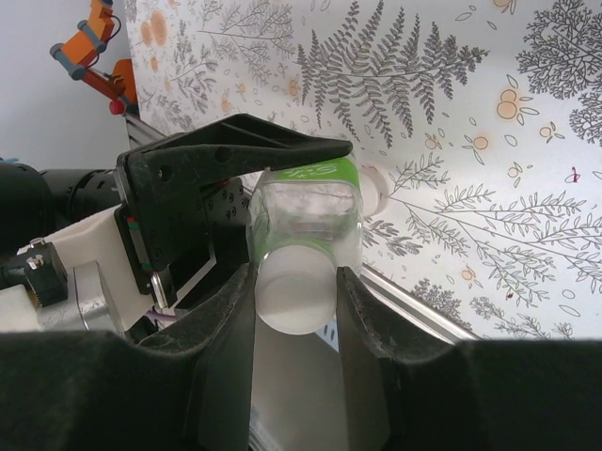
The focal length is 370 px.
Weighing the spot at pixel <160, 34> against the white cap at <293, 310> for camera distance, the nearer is the white cap at <293, 310>.
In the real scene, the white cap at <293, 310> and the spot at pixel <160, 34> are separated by four hundred sixty-six millimetres, point to point.
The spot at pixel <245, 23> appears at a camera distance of three hundred fifty millimetres.
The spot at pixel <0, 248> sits one hundred eighty-one millimetres from the camera.
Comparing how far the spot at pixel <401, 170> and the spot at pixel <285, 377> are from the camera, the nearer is the spot at pixel <401, 170>.
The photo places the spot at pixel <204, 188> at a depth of two hundred twenty millimetres.
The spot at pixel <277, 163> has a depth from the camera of one hundred ninety-six millimetres.
